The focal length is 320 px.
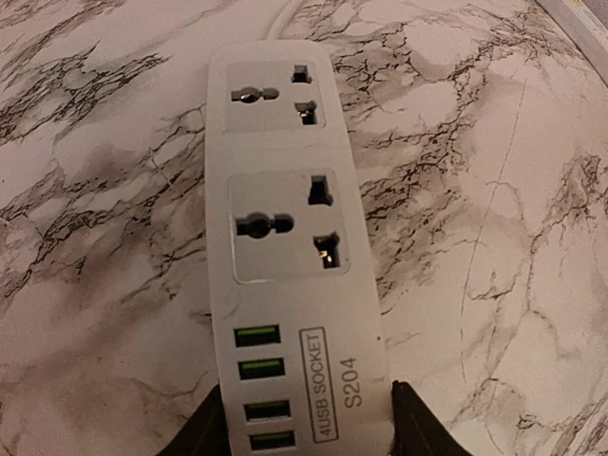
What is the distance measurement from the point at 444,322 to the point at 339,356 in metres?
0.061

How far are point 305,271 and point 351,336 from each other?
0.023 metres

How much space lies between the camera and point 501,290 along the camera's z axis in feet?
0.432

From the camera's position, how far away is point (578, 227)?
151 millimetres

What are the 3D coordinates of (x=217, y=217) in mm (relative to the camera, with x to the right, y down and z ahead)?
(-28, -5, 93)

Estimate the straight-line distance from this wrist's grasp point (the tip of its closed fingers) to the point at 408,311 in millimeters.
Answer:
54

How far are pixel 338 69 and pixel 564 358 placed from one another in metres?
0.198

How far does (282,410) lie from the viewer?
80 mm

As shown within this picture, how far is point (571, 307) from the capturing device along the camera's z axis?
13.5cm

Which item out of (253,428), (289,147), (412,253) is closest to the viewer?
(253,428)

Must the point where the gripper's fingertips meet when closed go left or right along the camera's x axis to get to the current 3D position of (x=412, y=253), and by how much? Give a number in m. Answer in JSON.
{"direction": "right", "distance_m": 0.042}

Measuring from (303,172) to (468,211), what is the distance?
88mm

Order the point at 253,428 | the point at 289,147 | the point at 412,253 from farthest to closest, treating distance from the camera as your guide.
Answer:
the point at 412,253 > the point at 289,147 > the point at 253,428

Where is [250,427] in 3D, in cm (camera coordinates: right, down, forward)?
(-1.6, 5.3, 7.7)

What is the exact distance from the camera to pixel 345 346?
87 millimetres

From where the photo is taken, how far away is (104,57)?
0.140 metres

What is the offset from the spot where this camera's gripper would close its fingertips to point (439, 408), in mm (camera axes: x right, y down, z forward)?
(53, 20, 20)

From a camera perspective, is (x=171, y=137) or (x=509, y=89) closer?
(x=171, y=137)

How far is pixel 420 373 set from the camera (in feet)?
0.383

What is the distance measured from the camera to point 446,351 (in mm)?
121

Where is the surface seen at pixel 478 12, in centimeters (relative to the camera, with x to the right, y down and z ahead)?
(14.1, -18.6, 20.0)

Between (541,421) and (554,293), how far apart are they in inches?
2.70

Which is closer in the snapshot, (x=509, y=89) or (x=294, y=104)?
(x=294, y=104)

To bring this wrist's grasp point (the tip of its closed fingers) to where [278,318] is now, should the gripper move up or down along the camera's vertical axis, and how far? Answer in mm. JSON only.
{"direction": "up", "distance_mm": 30}

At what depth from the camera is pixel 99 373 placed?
10.0 centimetres

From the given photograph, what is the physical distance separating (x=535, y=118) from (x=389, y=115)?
116 millimetres
